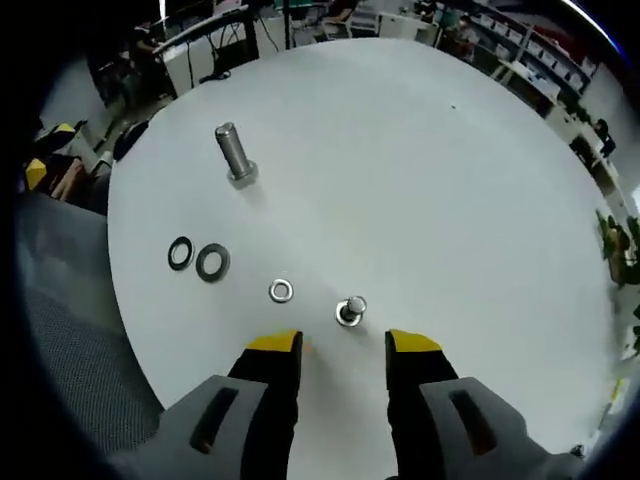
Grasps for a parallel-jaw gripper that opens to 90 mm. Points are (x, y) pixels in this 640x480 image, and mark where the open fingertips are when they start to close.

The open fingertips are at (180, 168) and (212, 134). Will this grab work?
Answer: No

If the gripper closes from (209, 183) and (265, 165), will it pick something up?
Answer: No

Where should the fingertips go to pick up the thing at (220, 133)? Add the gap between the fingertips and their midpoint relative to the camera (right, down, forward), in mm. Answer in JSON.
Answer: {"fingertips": [[222, 175], [246, 132]], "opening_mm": 59, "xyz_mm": [-93, -82, 171]}

